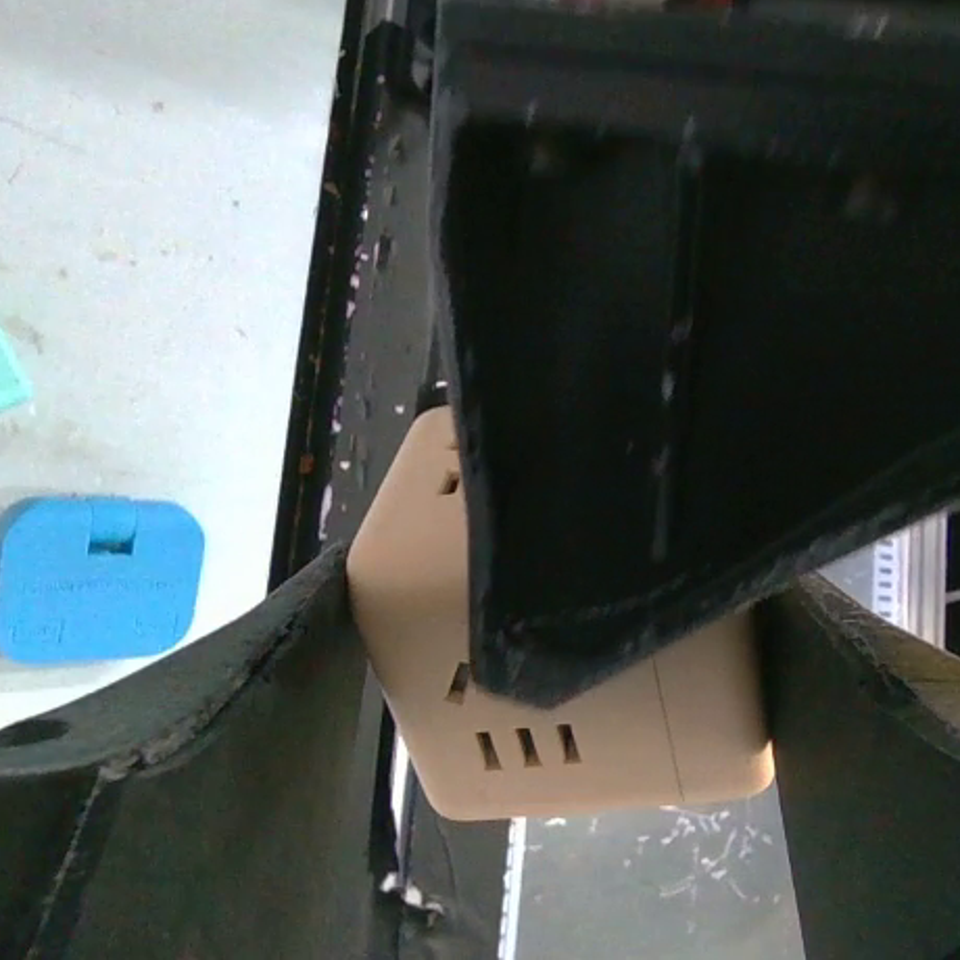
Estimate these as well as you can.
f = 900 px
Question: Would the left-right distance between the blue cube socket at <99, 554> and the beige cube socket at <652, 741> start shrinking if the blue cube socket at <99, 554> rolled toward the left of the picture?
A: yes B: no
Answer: B

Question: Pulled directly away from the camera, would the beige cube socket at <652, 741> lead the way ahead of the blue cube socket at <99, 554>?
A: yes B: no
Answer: B

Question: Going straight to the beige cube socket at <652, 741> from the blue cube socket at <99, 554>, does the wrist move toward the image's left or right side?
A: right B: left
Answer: A

